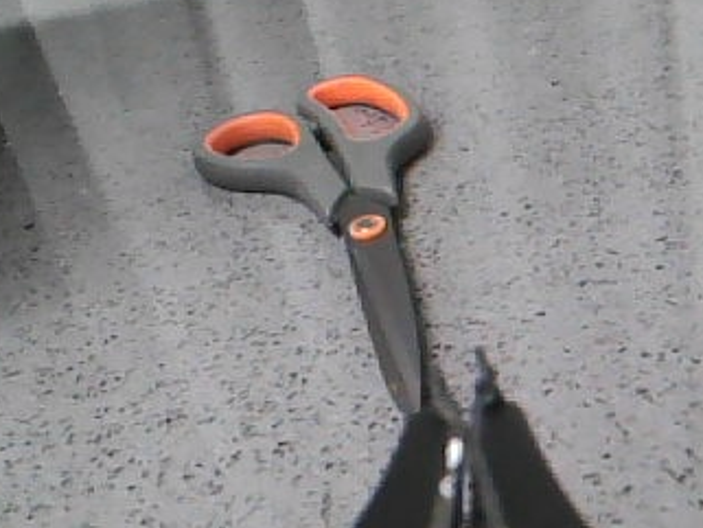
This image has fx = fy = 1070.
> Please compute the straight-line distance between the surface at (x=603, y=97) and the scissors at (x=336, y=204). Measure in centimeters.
11.6
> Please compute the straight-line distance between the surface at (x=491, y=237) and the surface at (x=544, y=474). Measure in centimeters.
21.5
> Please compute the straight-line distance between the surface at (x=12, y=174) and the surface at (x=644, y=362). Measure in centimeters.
27.0
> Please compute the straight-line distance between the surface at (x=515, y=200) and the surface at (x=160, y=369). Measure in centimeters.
11.6
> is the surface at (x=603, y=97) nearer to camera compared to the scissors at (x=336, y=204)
no
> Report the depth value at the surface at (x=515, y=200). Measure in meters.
0.325
